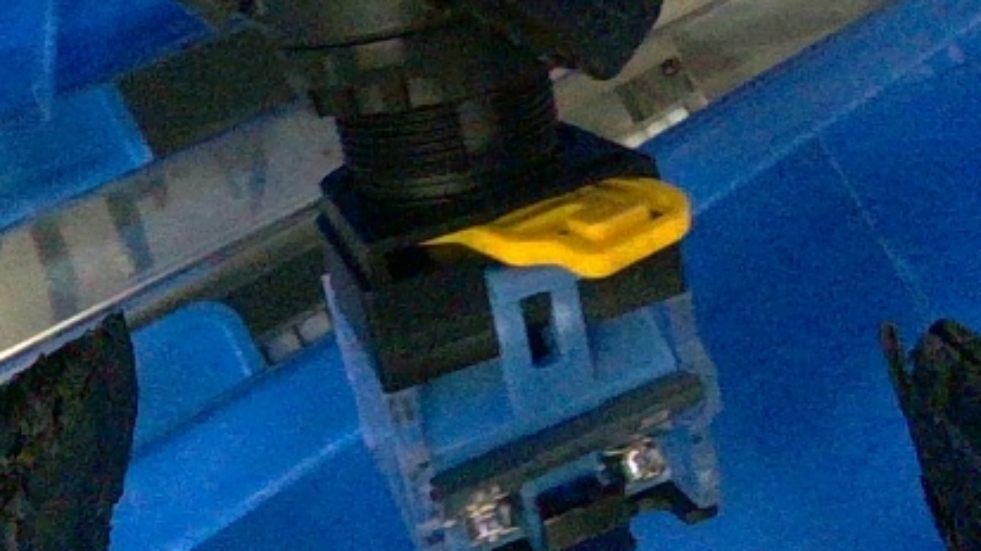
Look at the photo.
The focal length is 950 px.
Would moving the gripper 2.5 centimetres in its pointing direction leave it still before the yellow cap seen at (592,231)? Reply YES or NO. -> NO
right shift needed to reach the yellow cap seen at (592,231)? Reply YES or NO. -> YES
